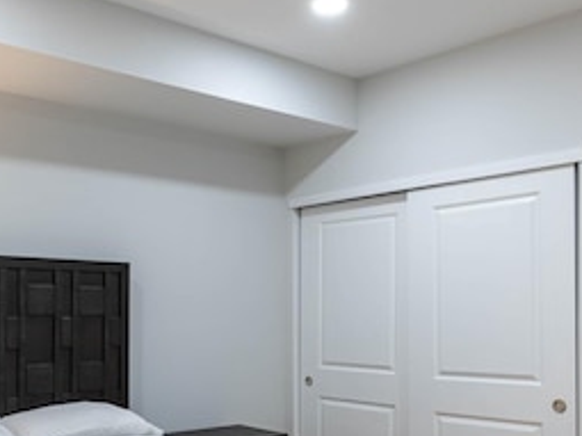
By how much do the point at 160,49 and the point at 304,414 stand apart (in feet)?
7.73

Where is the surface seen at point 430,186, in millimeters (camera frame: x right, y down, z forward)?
(702, -146, 3966)

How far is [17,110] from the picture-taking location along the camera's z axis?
351 centimetres

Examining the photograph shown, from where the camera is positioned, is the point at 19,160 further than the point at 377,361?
No

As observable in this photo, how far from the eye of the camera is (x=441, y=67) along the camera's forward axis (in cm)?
401

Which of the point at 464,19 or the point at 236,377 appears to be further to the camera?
the point at 236,377

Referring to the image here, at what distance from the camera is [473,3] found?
11.2 feet

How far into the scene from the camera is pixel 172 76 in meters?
3.45

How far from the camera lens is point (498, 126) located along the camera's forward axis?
12.3ft

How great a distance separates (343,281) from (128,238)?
1.30 metres

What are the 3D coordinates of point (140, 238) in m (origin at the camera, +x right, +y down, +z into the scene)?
(-0.82, 0.12, 3.93)

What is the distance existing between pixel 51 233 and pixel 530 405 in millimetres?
2429

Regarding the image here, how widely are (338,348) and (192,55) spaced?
6.18 feet

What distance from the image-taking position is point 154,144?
13.3 ft

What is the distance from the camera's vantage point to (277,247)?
4.64 m

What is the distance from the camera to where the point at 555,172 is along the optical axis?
139 inches

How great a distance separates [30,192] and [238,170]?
1351mm

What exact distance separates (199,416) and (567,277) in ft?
6.70

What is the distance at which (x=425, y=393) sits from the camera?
3871mm

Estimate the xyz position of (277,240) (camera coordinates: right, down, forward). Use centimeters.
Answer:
(-10, 16, 465)
